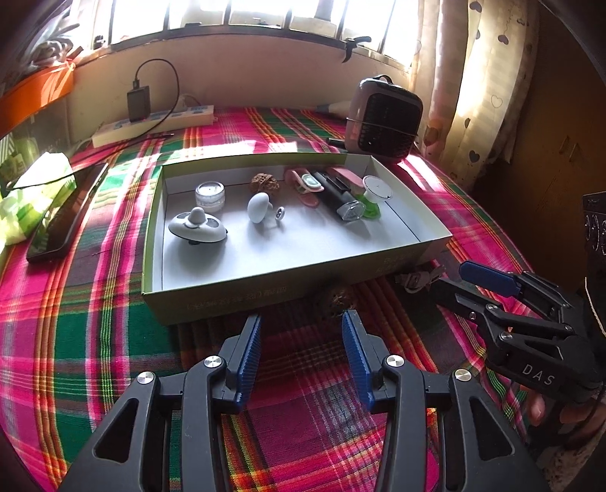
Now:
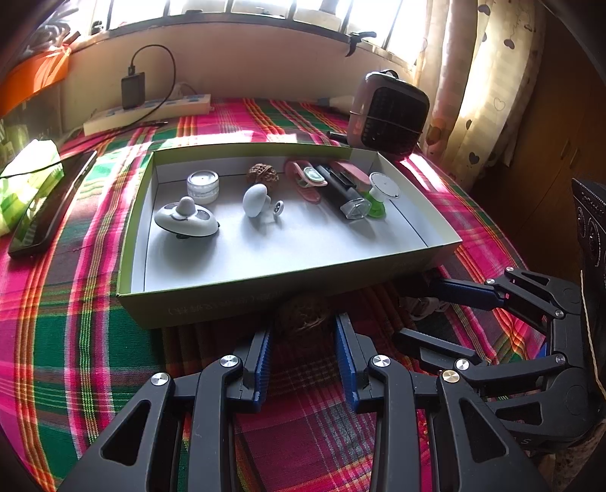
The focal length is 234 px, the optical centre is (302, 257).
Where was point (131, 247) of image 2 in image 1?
[151, 251]
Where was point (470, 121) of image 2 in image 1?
[468, 120]
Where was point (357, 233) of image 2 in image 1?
[353, 233]
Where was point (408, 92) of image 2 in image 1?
[402, 97]
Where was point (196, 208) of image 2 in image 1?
[206, 217]
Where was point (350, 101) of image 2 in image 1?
[348, 107]
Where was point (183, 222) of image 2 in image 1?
[195, 230]
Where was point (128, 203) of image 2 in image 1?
[141, 211]
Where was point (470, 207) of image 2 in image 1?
[468, 205]
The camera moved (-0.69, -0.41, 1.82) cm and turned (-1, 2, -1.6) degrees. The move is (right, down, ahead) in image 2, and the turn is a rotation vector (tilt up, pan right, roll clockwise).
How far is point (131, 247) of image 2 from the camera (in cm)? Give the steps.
In image 1: (151, 251)
Lens distortion: too large to triangulate
Depth ≈ 10.4 cm
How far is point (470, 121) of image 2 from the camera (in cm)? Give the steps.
In image 1: (468, 120)
Lens distortion: too large to triangulate
Depth ≈ 56.5 cm
